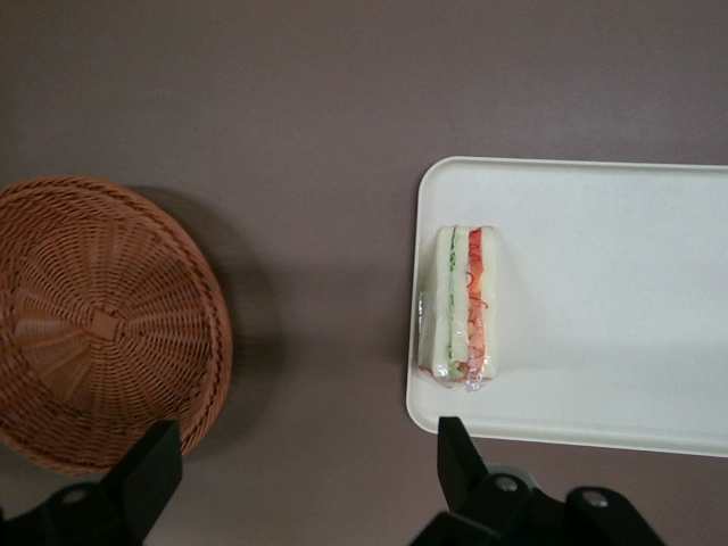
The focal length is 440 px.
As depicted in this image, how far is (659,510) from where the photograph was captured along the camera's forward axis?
43.9 centimetres

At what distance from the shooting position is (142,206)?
37.9cm

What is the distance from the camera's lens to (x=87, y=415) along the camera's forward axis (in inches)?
18.49

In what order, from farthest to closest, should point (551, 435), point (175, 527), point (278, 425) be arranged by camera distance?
point (175, 527) → point (278, 425) → point (551, 435)

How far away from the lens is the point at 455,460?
0.121 meters

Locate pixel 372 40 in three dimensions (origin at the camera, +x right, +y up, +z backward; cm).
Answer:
(0.5, 21.4, -39.4)

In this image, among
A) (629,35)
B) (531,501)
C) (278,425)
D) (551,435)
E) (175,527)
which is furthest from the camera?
(175,527)

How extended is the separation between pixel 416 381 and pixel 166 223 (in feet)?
0.902

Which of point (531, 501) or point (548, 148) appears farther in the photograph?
point (548, 148)

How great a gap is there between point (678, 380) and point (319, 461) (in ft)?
1.193

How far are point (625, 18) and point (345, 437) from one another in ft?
1.523

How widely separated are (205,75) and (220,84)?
1.6 cm

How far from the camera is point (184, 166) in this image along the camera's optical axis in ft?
1.406

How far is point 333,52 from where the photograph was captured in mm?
399

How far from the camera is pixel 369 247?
16.78 inches

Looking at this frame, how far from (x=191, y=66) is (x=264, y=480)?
428mm

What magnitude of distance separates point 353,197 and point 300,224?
5.7cm

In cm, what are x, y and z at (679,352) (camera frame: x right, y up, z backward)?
(29.3, -6.9, -41.1)

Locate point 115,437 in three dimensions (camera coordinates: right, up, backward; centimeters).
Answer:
(-26.3, -16.5, -45.7)

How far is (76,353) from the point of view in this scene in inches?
17.95

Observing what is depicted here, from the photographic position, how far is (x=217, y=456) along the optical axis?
0.479m

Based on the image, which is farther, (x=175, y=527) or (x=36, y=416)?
(x=175, y=527)

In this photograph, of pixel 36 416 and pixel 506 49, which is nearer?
pixel 506 49
